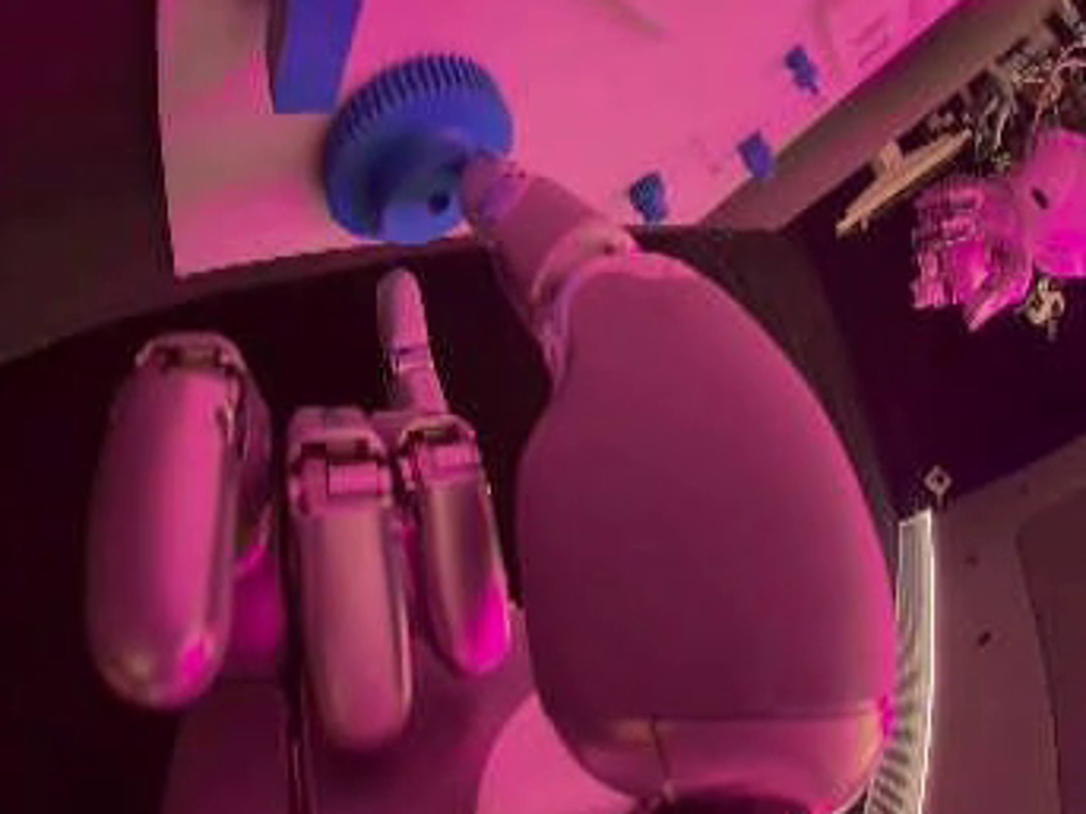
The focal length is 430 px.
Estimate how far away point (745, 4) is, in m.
0.12
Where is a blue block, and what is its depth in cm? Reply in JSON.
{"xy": [311, 1], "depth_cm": 5.3}
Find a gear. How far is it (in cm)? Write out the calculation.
Location: (419, 147)
Edge pixels: (350, 233), (471, 62)
Size in the image = √((471 − 350)² + (233 − 62)²) = 209 px
True size ≈ 5.5 cm
Distance = focal length × true size / size in the image = 430 × 5.5 / 209 = 11.3 cm
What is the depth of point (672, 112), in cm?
18.1
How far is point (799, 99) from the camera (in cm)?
22.4
